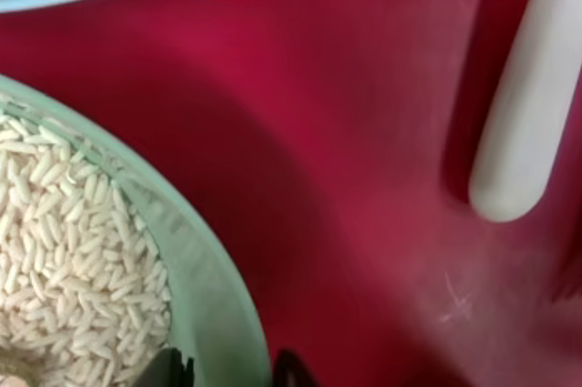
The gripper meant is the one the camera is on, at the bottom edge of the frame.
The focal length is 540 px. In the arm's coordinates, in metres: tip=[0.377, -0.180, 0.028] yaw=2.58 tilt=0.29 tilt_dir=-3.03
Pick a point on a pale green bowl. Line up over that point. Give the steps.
Pale green bowl: pixel (207, 309)
Going straight down, the gripper lands at: (227, 377)
Offset right in the image ≈ -0.003 m
Offset up in the image ≈ 0.010 m
Image right, in the arm's axes = (cos(yaw), sin(yaw)) = (cos(2.58), sin(2.58)) = (-0.846, 0.533)
Image up, in the arm's axes = (-sin(yaw), cos(yaw)) = (-0.533, -0.846)
Move = offset right * image right + offset up * image up = -0.003 * (-0.846, 0.533) + 0.010 * (-0.533, -0.846) = (-0.003, -0.010) m
Goal = tip + move = (0.377, -0.180) + (-0.003, -0.010) = (0.374, -0.190) m
Distance to move = sqrt((-0.003)^2 + (-0.010)^2) = 0.010 m
Already lined up (within 0.02 m)? 0.010 < 0.02, so yes
